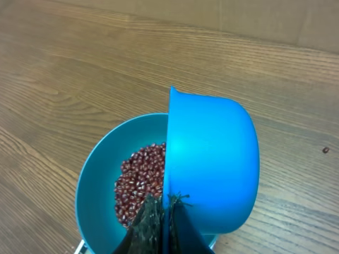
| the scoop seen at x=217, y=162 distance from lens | 99 millimetres |
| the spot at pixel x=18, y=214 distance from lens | 370 millimetres |
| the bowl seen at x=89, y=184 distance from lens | 268 millimetres |
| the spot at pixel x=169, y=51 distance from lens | 465 millimetres |
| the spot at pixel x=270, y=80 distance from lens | 379 millimetres |
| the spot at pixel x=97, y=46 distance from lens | 529 millimetres |
